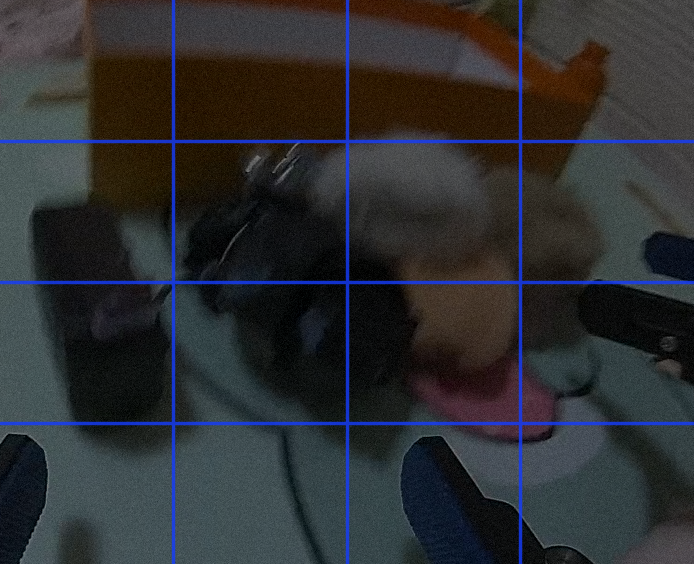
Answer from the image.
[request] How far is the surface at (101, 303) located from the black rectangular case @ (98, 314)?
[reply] 0.4 centimeters
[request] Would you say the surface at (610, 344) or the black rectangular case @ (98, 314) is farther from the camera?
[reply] the surface at (610, 344)
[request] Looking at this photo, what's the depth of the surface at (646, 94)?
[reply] 85.7 centimeters
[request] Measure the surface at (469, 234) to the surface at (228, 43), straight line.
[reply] 19.6 centimeters
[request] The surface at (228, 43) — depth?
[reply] 30.3 centimeters
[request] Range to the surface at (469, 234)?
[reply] 18.7 centimeters
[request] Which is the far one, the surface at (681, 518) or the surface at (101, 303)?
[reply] the surface at (681, 518)
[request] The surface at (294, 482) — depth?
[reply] 15.4 centimeters
